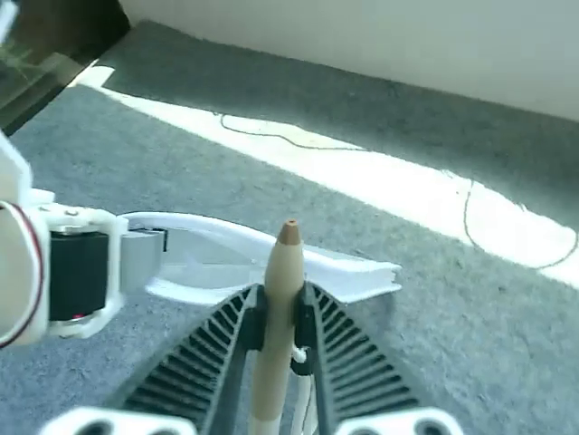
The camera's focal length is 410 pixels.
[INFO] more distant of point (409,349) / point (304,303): Point (409,349).
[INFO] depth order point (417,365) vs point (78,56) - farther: Point (78,56).
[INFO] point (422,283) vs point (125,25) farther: Point (125,25).
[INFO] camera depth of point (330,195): 0.43 m.
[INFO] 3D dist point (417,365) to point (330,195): 0.18 m.
